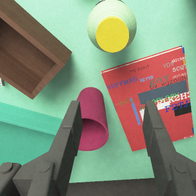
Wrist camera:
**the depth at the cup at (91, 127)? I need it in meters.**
Approximately 0.299 meters

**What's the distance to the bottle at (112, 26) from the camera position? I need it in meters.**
Approximately 0.155 meters

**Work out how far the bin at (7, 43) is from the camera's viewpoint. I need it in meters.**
Approximately 0.283 meters

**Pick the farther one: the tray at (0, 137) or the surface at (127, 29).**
The tray at (0, 137)

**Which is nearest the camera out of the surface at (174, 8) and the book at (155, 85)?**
The surface at (174, 8)

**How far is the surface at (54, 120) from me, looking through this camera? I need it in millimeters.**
Approximately 351 millimeters

